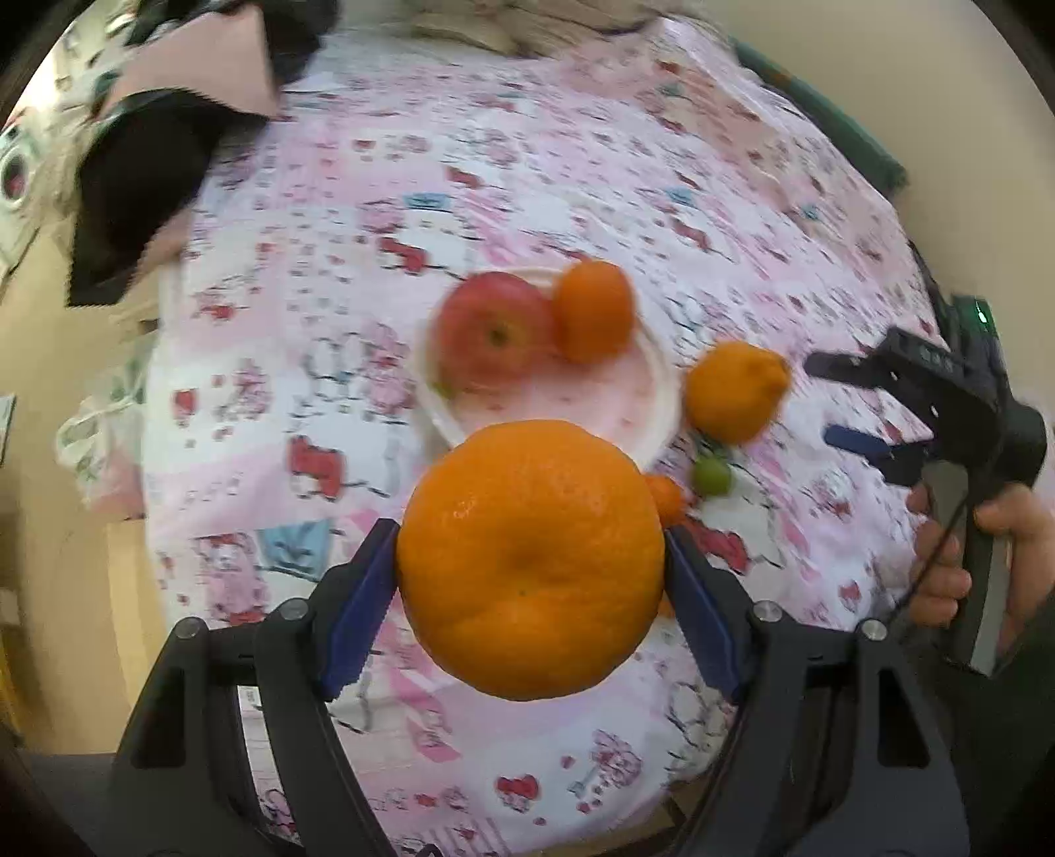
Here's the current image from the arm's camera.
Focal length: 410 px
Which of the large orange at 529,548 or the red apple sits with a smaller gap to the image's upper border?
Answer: the red apple
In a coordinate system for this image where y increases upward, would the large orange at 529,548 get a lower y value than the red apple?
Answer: yes
